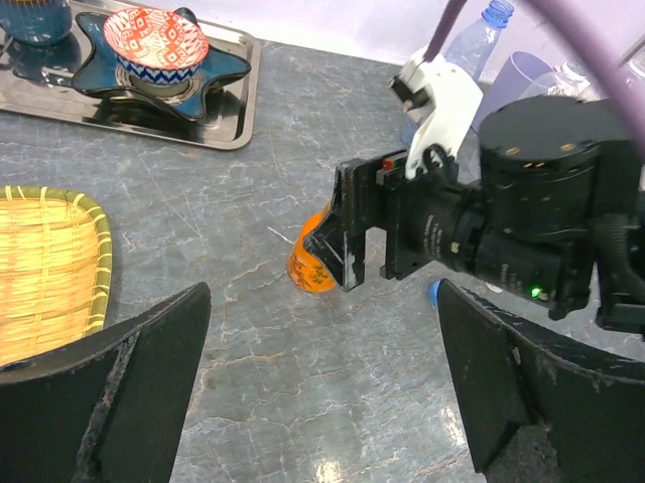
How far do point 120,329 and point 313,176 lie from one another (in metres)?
0.442

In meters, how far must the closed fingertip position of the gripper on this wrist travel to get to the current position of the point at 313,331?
0.275

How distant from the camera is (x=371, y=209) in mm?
277

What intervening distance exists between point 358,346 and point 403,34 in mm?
581

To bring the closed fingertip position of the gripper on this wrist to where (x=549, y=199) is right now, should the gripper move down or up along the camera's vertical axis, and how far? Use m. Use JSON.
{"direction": "up", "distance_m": 0.039}

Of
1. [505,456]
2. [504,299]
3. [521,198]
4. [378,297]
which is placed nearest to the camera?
[505,456]

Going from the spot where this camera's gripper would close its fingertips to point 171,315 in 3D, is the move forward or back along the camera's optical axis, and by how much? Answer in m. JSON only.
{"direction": "back", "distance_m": 0.037}

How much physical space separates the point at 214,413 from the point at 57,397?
314mm

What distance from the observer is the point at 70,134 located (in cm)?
44.7

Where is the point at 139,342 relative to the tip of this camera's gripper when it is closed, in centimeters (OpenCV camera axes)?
(-4.3, 0.5, -5.7)

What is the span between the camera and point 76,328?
329 mm

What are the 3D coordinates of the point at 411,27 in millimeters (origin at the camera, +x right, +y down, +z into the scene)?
(150, -388, 706)

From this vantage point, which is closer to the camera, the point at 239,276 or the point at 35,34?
the point at 239,276

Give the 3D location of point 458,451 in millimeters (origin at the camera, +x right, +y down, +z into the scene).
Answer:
(130, 210, 393)

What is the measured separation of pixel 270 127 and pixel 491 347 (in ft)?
1.637

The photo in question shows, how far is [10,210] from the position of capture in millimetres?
362

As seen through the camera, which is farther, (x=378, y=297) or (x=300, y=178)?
(x=300, y=178)

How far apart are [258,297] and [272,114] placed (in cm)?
28.3

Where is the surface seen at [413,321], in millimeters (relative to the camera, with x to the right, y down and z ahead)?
(99, 91, 457)

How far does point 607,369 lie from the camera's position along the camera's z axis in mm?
72

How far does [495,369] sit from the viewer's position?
101 millimetres

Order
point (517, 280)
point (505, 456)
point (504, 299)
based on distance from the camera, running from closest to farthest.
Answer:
1. point (505, 456)
2. point (517, 280)
3. point (504, 299)

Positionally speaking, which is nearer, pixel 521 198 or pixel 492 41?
pixel 521 198

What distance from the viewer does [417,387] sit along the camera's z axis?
0.416 metres

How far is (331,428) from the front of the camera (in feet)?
1.214

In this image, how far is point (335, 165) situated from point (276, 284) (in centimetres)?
20.4

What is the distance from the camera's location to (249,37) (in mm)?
622
